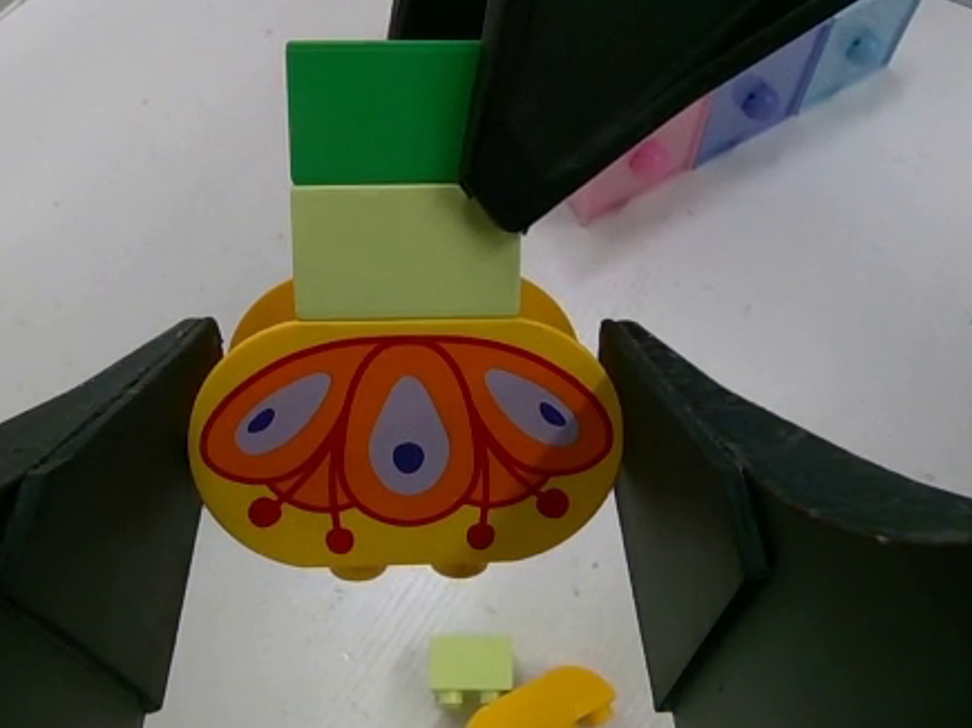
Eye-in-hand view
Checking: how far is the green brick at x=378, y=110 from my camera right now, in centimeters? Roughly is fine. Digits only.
12
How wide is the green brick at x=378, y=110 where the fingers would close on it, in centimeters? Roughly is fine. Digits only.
2
